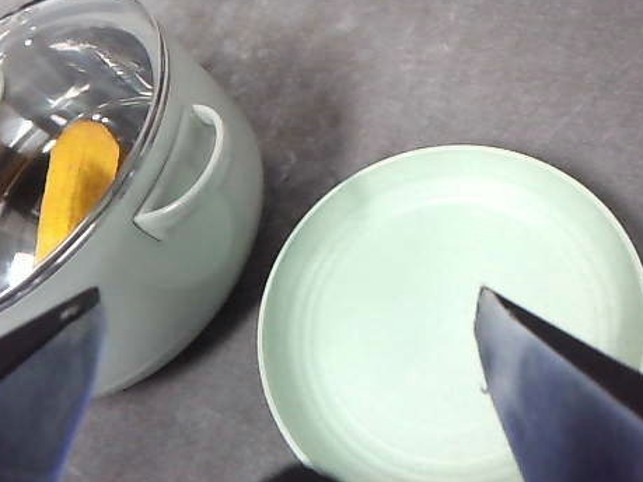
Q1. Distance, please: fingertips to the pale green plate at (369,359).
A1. 23.4cm, roughly.

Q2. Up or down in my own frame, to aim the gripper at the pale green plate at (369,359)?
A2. It's down.

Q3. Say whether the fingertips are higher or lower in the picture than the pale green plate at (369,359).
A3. The fingertips are higher in the picture.

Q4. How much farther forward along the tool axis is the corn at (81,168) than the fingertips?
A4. I'd say 27.4cm.

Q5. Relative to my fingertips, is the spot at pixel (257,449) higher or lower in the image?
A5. The spot at pixel (257,449) is lower in the image.

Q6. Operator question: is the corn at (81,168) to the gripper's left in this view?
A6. Yep

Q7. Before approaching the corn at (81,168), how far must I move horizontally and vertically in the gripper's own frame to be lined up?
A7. Go 13.6cm left and 7.0cm down.

